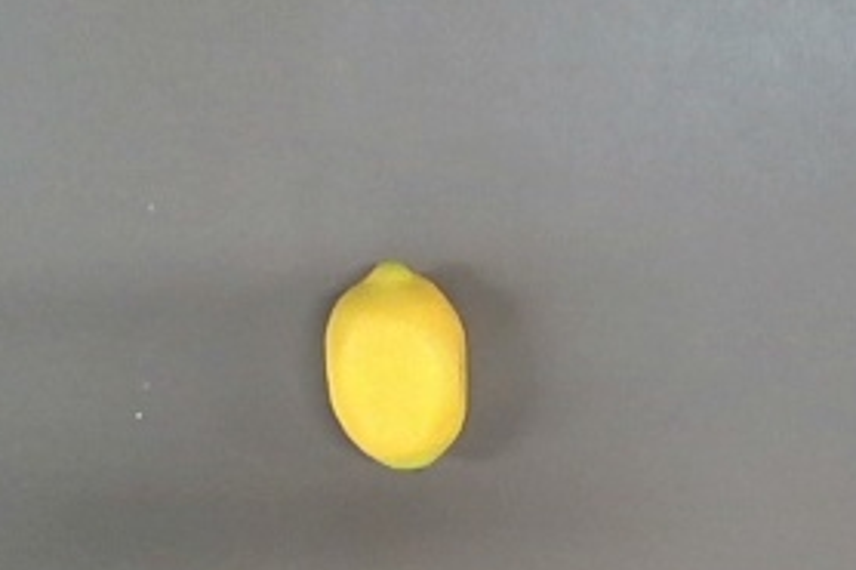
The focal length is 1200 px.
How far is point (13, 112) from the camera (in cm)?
53.0
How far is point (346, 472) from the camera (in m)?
0.569
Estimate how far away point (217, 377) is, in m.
0.559
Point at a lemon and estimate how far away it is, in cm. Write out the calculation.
Location: (395, 337)
Opposite edges: (387, 263), (404, 468)
Apparent span = sqrt((404 - 387)^2 + (468 - 263)^2) = 206 px
Physical span: about 8.9 cm
Depth = focal length * physical span / apparent span = 1200 * 8.9 / 206 = 51.8 cm
